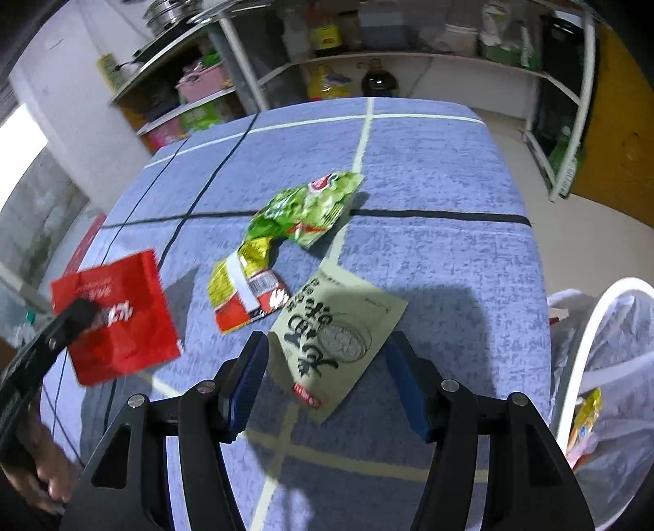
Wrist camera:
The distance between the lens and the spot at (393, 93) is 76.2 centimeters.
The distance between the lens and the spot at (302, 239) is 14.0 centimeters.
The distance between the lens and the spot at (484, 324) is 11.3 centimeters.
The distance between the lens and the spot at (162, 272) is 19.5 centimeters.
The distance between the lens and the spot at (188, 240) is 20.6 centimeters.
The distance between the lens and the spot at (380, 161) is 19.5 centimeters.
